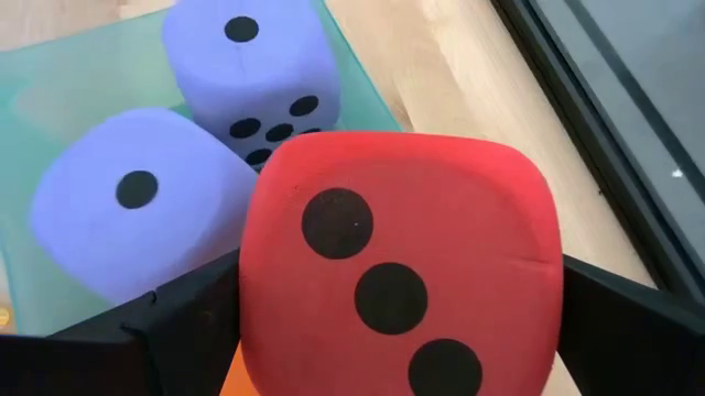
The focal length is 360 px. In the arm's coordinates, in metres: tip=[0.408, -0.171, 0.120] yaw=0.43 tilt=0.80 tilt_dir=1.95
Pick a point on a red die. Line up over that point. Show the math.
Red die: pixel (398, 264)
Going straight down, the gripper lands at: (388, 261)
Offset right in the picture ≈ -0.002 m
Offset up in the picture ≈ -0.008 m
Picture right, in the arm's axes = (cos(yaw), sin(yaw)) = (cos(0.43), sin(0.43)) = (0.909, 0.417)
Picture up, in the arm's axes = (-sin(yaw), cos(yaw)) = (-0.417, 0.909)
Move = offset right * picture right + offset up * picture up = -0.002 * (0.909, 0.417) + (-0.008) * (-0.417, 0.909) = (0.002, -0.008) m
New position = tip + move = (0.408, -0.171) + (0.002, -0.008) = (0.410, -0.179) m
Length of the move = sqrt(0.002^2 + (-0.008)^2) = 0.008 m
Lined up before moving (within 0.02 m)? 0.008 < 0.02, so yes
